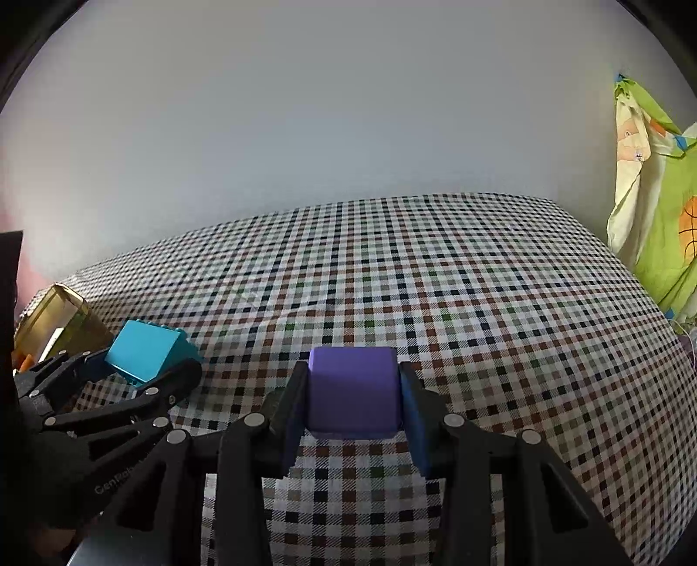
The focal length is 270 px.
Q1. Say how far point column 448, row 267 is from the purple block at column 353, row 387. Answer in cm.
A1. 14.0 cm

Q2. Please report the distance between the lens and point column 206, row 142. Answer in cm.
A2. 23.7 cm

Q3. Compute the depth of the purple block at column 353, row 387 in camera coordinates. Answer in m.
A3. 0.101 m

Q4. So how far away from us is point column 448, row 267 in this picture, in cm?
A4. 20.2 cm

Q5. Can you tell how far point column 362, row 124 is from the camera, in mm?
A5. 247 mm

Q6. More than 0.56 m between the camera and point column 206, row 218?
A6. no

